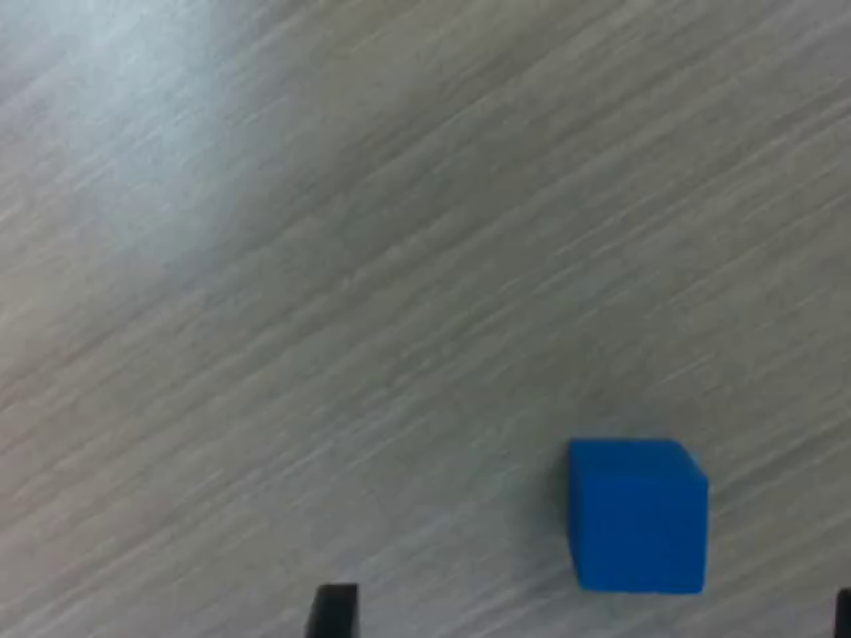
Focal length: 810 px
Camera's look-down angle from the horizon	80 degrees
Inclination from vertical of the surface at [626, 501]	65 degrees
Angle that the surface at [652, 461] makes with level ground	90 degrees
